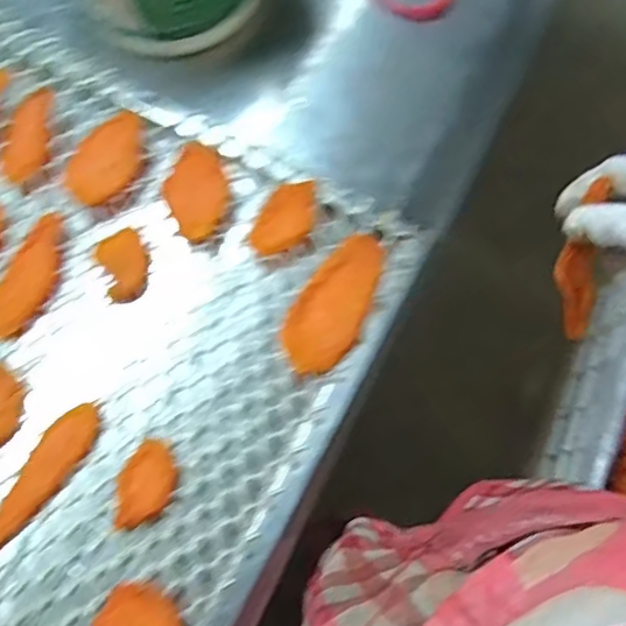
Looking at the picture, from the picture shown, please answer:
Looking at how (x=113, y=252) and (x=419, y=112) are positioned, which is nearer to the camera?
(x=113, y=252)

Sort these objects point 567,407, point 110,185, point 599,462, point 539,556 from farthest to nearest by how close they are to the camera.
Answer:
1. point 567,407
2. point 599,462
3. point 110,185
4. point 539,556

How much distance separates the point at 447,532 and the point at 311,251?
22.9cm

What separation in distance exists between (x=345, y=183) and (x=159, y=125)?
6.35 inches

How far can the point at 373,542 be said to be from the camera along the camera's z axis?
1.611ft

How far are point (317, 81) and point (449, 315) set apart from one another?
2.402 feet

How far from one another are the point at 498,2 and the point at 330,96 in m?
0.177

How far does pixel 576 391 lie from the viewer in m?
1.195

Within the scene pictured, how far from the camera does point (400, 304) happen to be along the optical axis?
0.511m

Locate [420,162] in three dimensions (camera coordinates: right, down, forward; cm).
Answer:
(8.9, -12.5, 55.1)

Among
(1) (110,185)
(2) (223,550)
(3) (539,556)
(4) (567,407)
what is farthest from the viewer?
(4) (567,407)

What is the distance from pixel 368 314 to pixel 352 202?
0.319 feet

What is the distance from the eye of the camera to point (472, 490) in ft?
2.419

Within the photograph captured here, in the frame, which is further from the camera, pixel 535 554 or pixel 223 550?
pixel 223 550

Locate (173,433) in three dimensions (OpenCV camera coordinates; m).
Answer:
(-0.104, 0.089, 0.498)

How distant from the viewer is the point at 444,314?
1.241 m

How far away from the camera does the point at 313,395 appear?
49.2 cm

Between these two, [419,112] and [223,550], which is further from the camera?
[419,112]

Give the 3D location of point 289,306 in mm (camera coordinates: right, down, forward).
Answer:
(-18, -5, 514)

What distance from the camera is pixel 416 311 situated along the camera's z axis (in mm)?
1252

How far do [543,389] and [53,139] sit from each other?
0.993m

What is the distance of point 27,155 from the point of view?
53.8cm

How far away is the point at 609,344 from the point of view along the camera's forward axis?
1157 mm
